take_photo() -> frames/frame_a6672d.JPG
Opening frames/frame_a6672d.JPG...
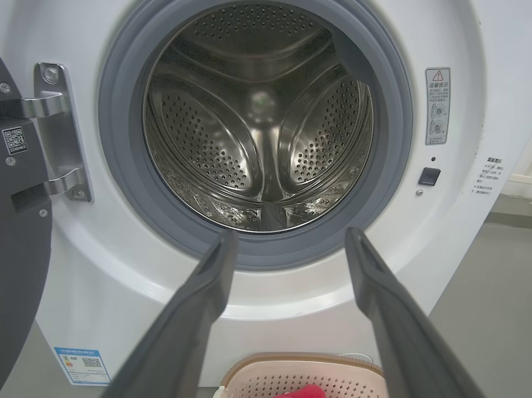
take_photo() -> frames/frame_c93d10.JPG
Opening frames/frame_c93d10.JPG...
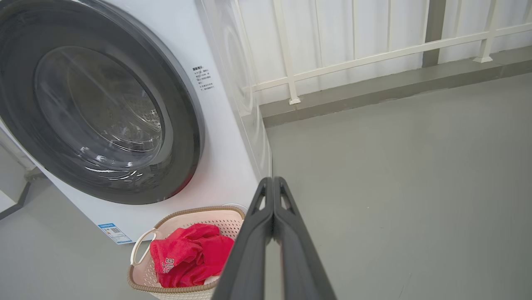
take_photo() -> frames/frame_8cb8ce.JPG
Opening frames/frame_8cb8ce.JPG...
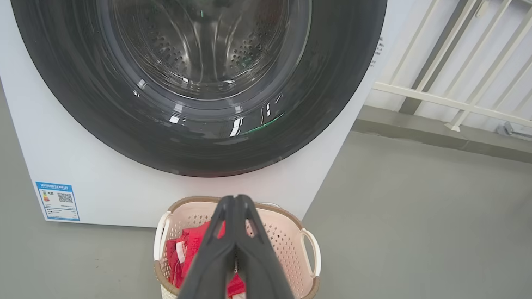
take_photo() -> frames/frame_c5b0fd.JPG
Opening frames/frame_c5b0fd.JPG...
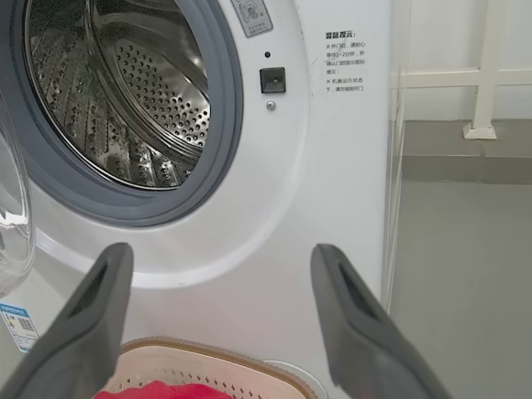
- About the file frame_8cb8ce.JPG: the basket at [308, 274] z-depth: 50.0 centimetres
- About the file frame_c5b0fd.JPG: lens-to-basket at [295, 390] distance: 52.3 centimetres
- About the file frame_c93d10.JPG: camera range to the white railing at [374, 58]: 124.1 centimetres
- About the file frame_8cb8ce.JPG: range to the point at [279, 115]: 47.5 centimetres
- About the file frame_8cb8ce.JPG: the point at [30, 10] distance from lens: 31.4 centimetres
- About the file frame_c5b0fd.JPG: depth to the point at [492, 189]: 121.1 centimetres
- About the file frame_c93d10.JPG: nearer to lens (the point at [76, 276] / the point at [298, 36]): the point at [76, 276]
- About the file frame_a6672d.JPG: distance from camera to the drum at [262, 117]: 65.7 centimetres
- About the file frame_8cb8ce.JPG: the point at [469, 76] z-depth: 175.0 centimetres
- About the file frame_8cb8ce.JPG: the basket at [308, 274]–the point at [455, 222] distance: 86.2 centimetres
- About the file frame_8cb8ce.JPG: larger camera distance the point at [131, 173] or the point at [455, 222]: the point at [455, 222]
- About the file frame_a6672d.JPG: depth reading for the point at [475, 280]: 89.9 centimetres
